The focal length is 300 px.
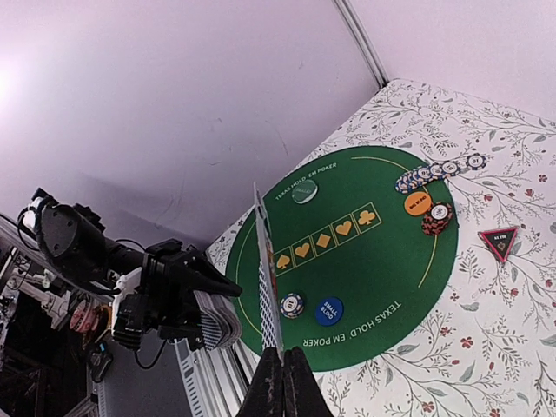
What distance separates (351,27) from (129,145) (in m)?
0.64

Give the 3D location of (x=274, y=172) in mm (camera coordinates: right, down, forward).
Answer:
(-12, -93, 808)

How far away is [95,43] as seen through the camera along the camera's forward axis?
0.48 m

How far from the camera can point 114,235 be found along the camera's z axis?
69.6 centimetres

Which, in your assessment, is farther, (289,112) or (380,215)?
(289,112)

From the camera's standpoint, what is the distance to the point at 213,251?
0.73 meters

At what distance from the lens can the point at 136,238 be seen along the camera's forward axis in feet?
2.38

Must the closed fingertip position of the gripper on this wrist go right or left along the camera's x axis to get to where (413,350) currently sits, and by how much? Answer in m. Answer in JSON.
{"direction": "right", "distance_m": 0.180}

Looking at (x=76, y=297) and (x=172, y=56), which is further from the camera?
(x=76, y=297)

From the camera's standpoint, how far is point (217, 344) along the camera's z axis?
25.3 cm

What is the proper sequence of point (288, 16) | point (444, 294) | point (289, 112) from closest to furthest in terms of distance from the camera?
1. point (444, 294)
2. point (288, 16)
3. point (289, 112)

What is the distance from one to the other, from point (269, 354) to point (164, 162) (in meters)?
0.67

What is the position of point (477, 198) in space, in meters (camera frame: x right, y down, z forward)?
(0.322, -0.013, 0.409)

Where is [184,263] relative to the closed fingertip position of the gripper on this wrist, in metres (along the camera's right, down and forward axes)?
(-0.098, 0.006, 0.194)

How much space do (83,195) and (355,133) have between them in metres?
0.68

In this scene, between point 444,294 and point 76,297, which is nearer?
point 444,294

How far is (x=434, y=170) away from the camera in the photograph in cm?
48.2

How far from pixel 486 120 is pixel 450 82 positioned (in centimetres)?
14.9

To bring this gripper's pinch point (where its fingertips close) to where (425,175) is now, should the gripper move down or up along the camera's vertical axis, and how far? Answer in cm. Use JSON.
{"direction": "up", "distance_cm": 10.9}

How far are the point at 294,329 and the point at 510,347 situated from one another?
1.094 ft

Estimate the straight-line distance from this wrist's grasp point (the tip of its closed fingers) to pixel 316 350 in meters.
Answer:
0.37

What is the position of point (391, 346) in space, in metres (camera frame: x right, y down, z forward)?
(0.155, 0.193, 0.359)

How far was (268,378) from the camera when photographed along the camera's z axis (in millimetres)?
72

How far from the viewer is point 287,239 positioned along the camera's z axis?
60.3 centimetres

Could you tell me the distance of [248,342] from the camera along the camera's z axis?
496mm

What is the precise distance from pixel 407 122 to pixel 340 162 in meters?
0.18

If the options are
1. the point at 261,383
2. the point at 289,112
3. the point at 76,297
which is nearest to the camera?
the point at 261,383
